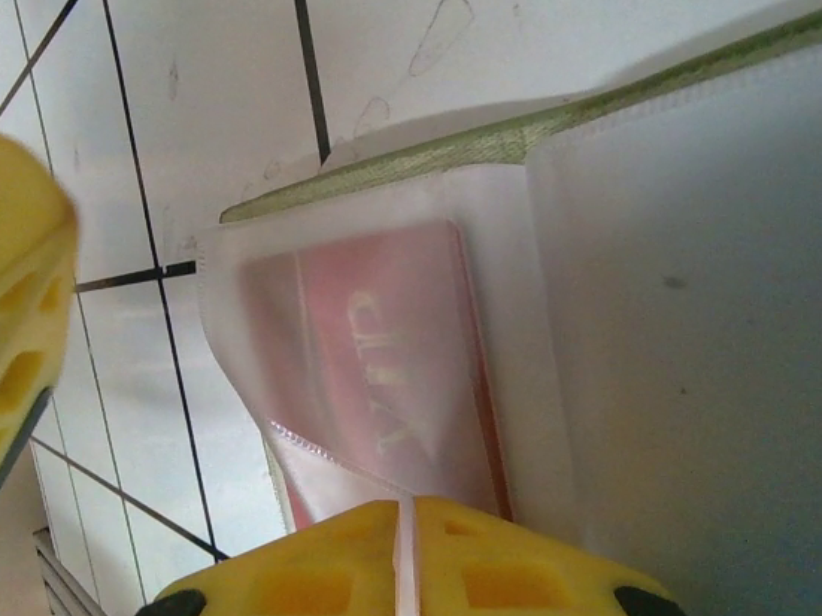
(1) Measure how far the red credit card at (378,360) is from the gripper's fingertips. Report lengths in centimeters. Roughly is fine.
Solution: 3
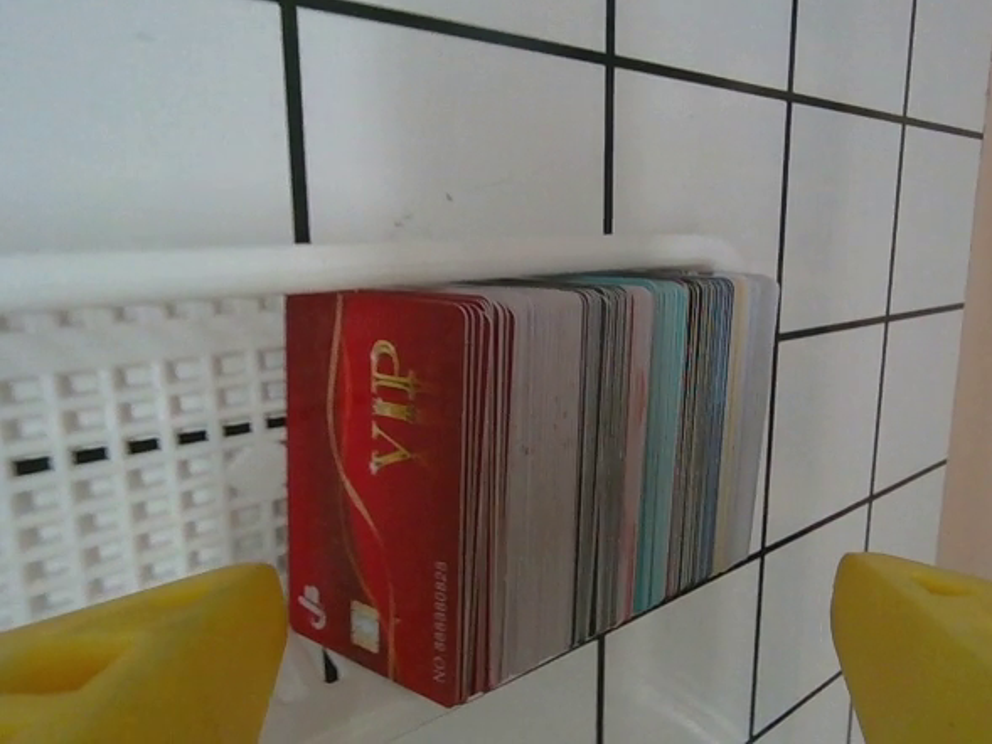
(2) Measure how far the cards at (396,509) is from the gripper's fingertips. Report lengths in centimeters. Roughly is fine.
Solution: 6
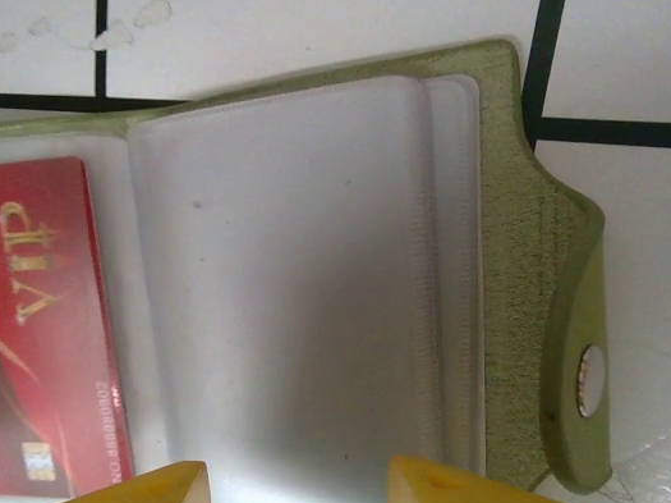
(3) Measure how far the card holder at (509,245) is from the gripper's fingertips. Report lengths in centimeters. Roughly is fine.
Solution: 6
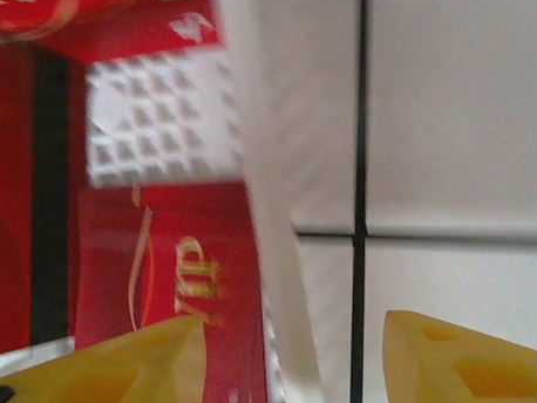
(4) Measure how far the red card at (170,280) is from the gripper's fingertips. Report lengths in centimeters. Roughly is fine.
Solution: 6
